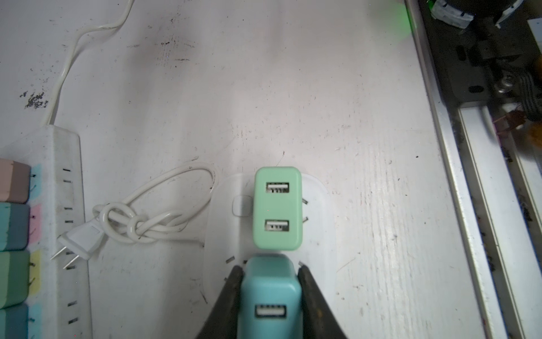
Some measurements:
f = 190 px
Suppose the picture is drawn on a screen starting at its top row. Which shows up first, the teal plug at pixel <270, 293> or the green plug at pixel <277, 208>? -> the green plug
With a dark bar growing down from the image's top, would the green plug at pixel <277, 208> stay uncovered longer than the teal plug at pixel <270, 293>? -> no
